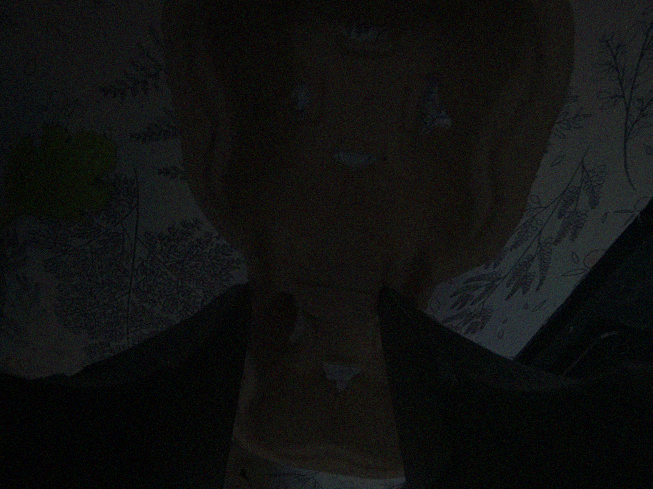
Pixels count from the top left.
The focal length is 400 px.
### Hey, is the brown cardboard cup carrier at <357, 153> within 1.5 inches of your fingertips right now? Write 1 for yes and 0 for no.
0

